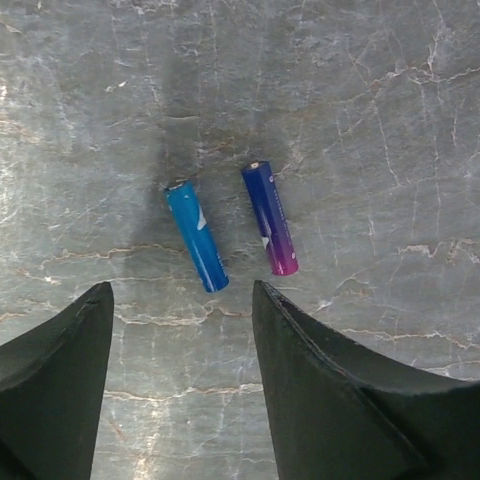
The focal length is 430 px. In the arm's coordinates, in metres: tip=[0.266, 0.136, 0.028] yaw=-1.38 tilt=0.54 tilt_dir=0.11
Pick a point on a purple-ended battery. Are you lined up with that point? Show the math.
Purple-ended battery: pixel (270, 217)
Where the gripper would land: (179, 266)
Offset right in the picture ≈ 0.032 m
Offset up in the picture ≈ 0.022 m
Picture right, in the arm's axes = (cos(yaw), sin(yaw)) = (cos(-1.38), sin(-1.38)) = (0.190, -0.982)
Picture up, in the arm's axes = (-sin(yaw), cos(yaw)) = (0.982, 0.190)
Move = offset right * picture right + offset up * picture up = 0.032 * (0.190, -0.982) + 0.022 * (0.982, 0.190) = (0.028, -0.027) m
New position = tip + move = (0.266, 0.136) + (0.028, -0.027) = (0.294, 0.109) m
Length of the move = sqrt(0.028^2 + (-0.027)^2) = 0.039 m
Lined up (within 0.02 m)? 0.039 >= 0.02, so no
